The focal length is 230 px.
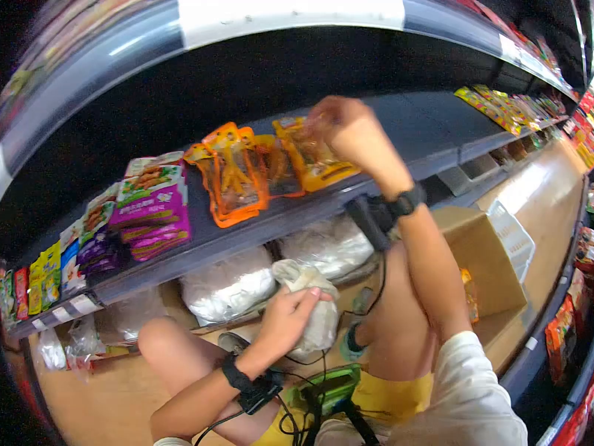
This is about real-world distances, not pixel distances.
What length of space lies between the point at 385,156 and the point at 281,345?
26.1 centimetres

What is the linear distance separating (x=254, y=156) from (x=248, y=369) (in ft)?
1.156

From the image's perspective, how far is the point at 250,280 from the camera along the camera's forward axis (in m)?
0.501

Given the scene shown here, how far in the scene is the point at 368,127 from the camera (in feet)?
0.749

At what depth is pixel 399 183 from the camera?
0.741 feet

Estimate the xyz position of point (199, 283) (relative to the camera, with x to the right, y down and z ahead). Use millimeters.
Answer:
(-248, 153, 525)

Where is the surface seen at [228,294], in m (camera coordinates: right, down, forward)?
(-0.163, 0.167, 0.504)

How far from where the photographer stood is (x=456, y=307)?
9.03 inches

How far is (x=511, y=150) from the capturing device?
0.872 meters

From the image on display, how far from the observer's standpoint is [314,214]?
39.5 cm

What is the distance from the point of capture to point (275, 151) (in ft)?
1.330

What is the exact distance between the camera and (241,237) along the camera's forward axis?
39.2 cm

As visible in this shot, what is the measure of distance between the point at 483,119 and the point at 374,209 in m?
0.671

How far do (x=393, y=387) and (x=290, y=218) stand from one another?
347mm

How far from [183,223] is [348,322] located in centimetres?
56.3

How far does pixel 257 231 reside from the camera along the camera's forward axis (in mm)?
391

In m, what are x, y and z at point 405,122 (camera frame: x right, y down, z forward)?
(0.278, -0.263, 0.506)
